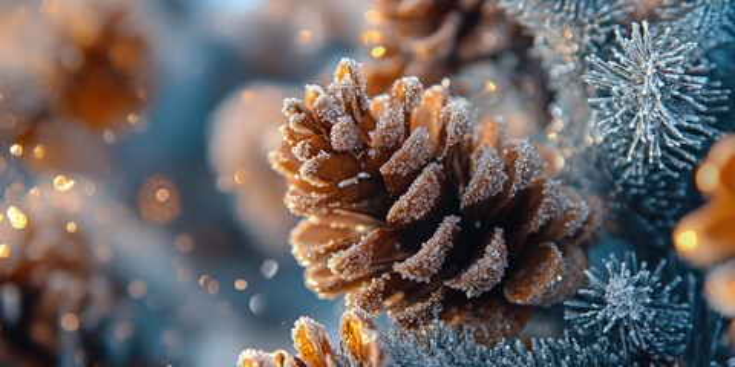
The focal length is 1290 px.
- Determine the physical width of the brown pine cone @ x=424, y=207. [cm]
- 4.1cm.
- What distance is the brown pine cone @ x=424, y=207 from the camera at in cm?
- 22.8cm.
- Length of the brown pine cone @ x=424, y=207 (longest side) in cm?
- 6.0cm.
